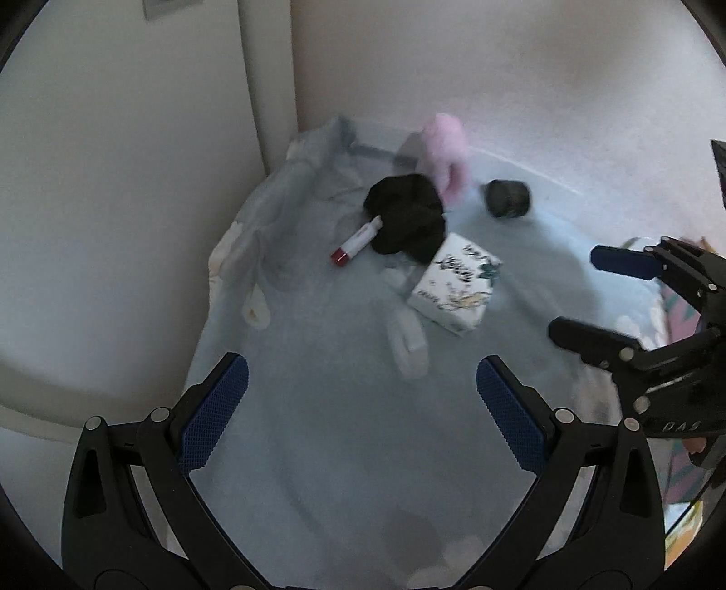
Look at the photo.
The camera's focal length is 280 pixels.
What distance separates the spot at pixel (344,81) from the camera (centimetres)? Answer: 21.0
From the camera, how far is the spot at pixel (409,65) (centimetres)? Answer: 18.0
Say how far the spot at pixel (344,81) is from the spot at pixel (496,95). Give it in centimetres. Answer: 14.0
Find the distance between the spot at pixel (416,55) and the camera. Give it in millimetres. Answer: 170
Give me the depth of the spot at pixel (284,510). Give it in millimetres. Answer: 112
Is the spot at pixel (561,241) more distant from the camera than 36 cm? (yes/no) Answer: No.
